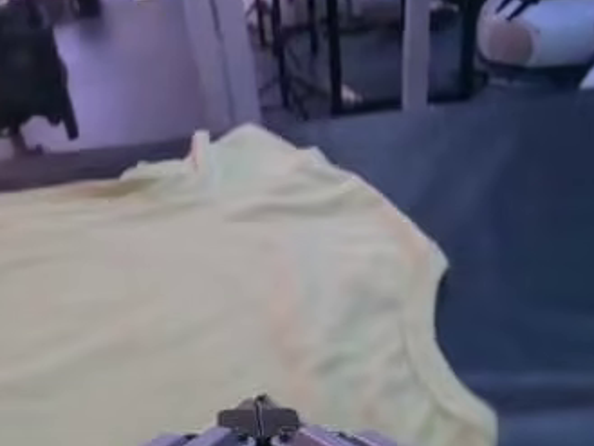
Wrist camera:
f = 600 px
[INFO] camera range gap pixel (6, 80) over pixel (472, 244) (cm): 138.3
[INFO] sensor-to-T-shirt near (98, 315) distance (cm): 41.2
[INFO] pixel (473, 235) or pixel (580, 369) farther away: pixel (473, 235)
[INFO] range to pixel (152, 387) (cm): 34.8
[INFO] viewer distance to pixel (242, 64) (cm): 124.9
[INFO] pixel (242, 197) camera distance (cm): 52.5
